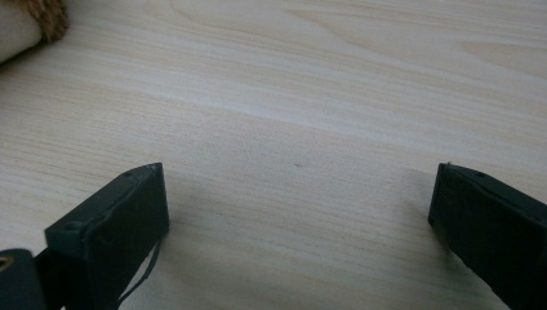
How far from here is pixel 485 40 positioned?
139 millimetres

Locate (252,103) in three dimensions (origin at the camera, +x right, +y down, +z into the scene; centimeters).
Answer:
(-0.9, -2.2, 12.2)

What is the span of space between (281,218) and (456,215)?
5.3 centimetres

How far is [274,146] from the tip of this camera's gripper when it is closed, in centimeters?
1.3

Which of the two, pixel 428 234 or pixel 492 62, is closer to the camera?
pixel 428 234

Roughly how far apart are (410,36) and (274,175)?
0.102m

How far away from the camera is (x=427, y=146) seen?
0.113 metres

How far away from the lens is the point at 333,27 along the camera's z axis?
0.471 ft

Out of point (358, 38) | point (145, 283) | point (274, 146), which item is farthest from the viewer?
point (358, 38)

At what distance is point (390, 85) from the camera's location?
12.6cm

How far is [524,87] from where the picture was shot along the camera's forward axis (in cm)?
12.5

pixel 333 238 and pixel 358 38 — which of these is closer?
pixel 333 238

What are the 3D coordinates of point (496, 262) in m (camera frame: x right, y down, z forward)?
(0.052, 0.025, 0.065)

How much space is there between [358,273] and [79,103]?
0.434 feet

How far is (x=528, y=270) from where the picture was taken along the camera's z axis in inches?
2.31

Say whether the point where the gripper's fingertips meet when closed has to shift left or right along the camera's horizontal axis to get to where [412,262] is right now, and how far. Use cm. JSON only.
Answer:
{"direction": "right", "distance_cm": 3.8}

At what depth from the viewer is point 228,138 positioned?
0.376 ft

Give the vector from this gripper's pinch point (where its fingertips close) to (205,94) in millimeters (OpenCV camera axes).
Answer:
(-39, -33, 12)

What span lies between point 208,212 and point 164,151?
0.032m

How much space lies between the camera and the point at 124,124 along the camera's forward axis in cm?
11.8

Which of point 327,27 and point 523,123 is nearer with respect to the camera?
point 523,123

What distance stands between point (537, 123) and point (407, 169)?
0.205 feet

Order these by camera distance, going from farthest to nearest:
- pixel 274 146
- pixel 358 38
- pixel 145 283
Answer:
pixel 358 38 > pixel 274 146 > pixel 145 283

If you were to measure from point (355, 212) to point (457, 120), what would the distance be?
0.062m

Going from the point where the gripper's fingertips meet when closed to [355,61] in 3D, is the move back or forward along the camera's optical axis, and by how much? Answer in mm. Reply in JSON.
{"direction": "forward", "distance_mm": 21}

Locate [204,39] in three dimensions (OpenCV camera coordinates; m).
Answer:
(-0.034, -0.058, 0.140)

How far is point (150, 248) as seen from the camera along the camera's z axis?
0.245 ft
